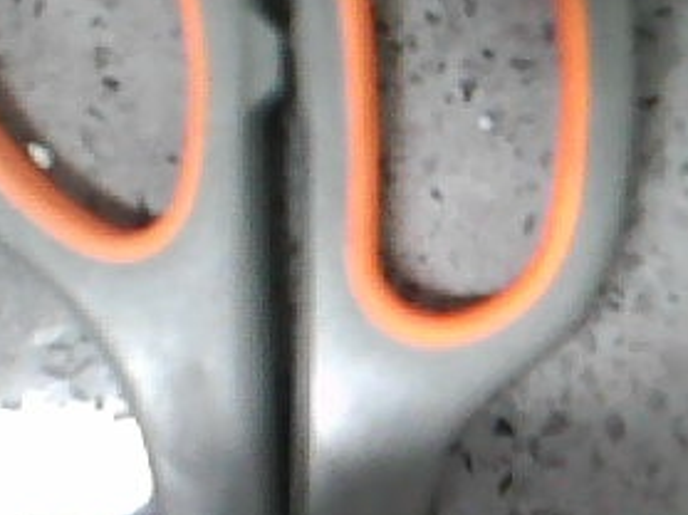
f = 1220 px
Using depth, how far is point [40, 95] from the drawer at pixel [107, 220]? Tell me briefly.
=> I don't see any drawer in this image.
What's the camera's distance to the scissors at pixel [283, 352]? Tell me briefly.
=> 13.2 cm.
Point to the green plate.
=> I can't answer that: there isn't a green plate in the photo.
